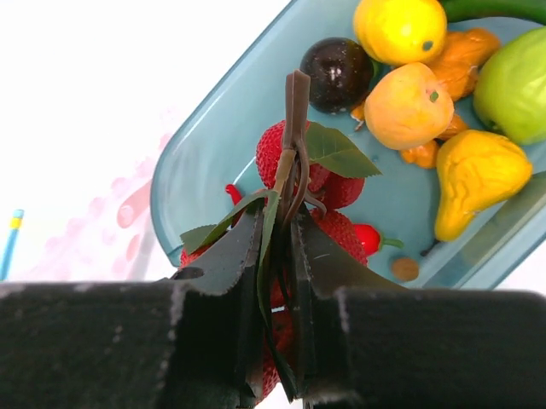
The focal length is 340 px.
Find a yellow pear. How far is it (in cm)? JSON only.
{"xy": [473, 175], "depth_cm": 25.1}
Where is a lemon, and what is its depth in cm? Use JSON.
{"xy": [399, 27], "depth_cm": 26.2}
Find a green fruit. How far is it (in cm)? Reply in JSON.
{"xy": [516, 85], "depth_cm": 24.9}
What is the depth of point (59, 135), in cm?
45.1
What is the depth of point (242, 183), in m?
0.355
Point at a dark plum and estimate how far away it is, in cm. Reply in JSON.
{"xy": [339, 72], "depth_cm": 29.2}
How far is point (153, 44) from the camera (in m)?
0.455
